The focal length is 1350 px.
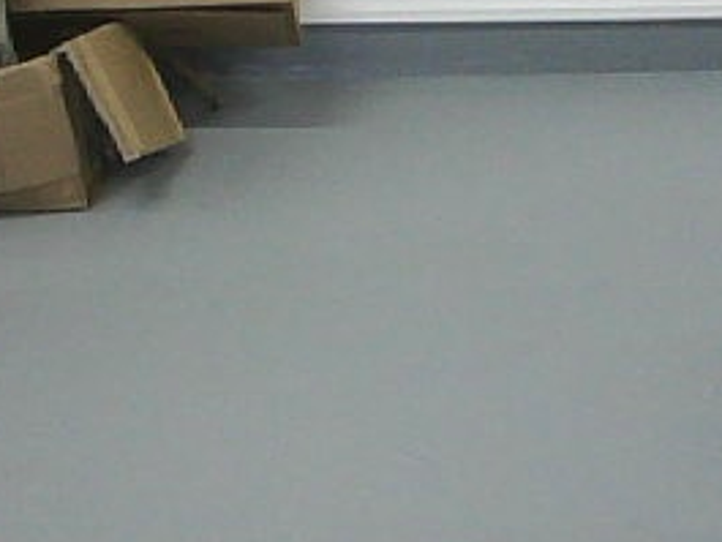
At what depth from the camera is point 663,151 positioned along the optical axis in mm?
2315

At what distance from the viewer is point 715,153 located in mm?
2300

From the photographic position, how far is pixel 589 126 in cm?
240.9

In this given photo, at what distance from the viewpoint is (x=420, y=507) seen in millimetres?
1512

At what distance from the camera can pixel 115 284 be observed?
1.961 m

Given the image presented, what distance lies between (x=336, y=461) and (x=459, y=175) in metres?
0.787

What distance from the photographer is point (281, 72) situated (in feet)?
8.641

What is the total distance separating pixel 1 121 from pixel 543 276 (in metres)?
0.843

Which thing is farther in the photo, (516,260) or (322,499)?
(516,260)

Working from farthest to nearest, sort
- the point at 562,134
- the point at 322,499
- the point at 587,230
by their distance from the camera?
the point at 562,134 > the point at 587,230 > the point at 322,499

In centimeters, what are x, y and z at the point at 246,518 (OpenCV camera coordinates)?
(-12.8, 27.8, 150.3)

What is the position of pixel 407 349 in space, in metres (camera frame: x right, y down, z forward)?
(0.062, 0.105, 1.791)

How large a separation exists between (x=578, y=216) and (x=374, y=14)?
2.233ft

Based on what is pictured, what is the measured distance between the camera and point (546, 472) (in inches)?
61.66

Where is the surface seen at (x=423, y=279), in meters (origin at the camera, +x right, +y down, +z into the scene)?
(0.091, 0.012, 1.952)

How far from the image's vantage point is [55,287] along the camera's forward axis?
195.7 cm

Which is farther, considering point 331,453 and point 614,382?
point 614,382

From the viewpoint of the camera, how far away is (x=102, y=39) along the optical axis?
2.160 meters

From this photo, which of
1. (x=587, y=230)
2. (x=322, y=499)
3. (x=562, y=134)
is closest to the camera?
(x=322, y=499)

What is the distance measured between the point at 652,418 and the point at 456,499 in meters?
0.290

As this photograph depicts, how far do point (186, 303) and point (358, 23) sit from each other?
0.873 metres

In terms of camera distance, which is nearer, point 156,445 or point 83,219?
point 156,445

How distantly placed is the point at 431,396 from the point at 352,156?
0.722 meters
